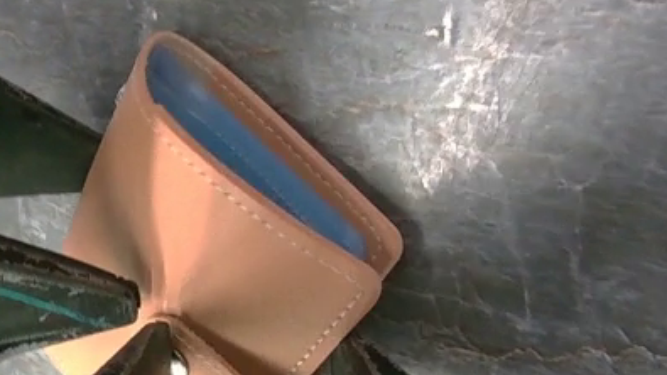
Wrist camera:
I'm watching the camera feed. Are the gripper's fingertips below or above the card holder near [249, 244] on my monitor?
Below.
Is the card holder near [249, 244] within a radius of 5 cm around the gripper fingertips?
Yep.
